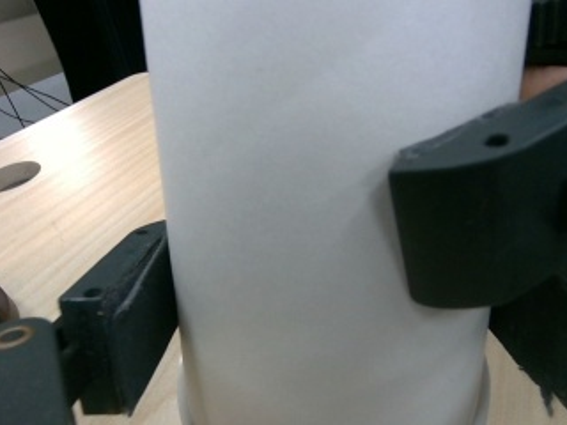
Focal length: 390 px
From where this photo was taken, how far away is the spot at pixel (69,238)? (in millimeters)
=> 261mm
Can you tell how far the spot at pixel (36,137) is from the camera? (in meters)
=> 0.392m
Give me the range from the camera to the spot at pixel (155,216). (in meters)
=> 0.266m
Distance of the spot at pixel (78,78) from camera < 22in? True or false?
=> false
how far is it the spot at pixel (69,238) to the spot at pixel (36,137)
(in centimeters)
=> 19.1cm
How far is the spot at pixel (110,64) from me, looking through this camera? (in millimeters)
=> 1257mm
